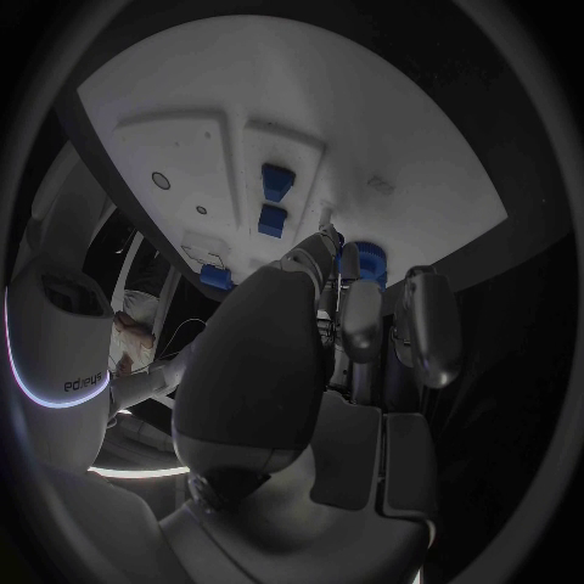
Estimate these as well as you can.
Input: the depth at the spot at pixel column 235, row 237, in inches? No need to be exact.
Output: Somewhere near 9 in.
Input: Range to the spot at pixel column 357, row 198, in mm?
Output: Approximately 125 mm.
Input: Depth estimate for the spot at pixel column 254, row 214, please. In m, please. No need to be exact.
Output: The spot at pixel column 254, row 214 sits about 0.15 m away.
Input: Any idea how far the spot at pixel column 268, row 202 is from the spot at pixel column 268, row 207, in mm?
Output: Roughly 4 mm in a straight line.
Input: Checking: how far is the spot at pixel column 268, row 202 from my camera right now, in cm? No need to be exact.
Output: About 14 cm from the camera.
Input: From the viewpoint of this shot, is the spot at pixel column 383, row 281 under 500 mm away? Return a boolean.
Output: True
